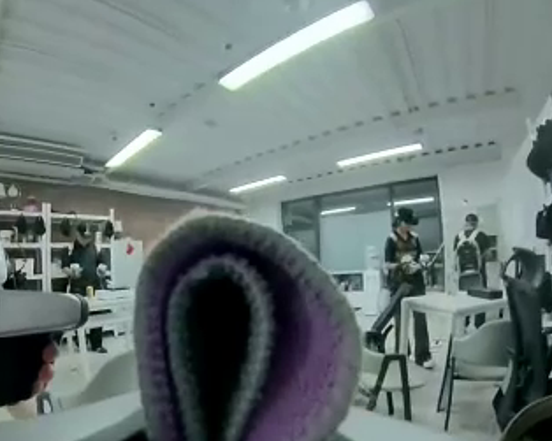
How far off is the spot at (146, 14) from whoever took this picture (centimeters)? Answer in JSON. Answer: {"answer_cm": 154.6}
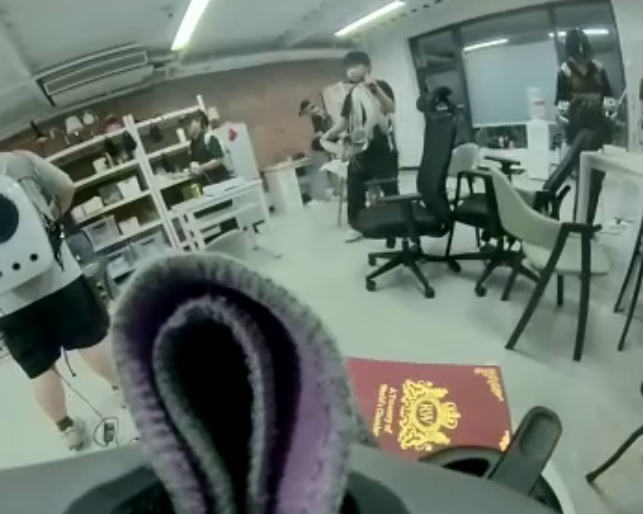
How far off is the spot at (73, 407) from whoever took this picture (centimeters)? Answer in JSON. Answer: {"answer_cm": 116.6}
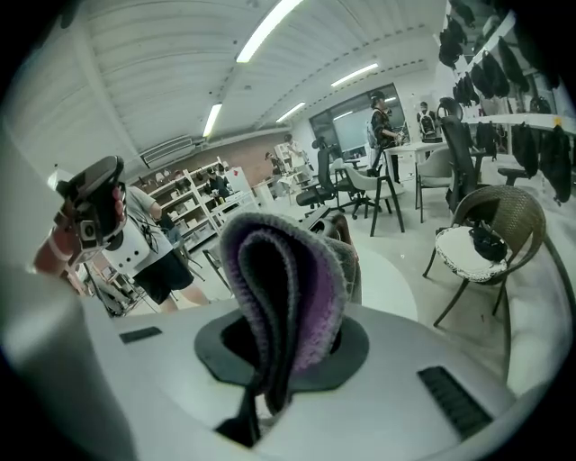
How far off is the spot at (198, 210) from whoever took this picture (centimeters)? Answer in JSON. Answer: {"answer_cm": 336.3}
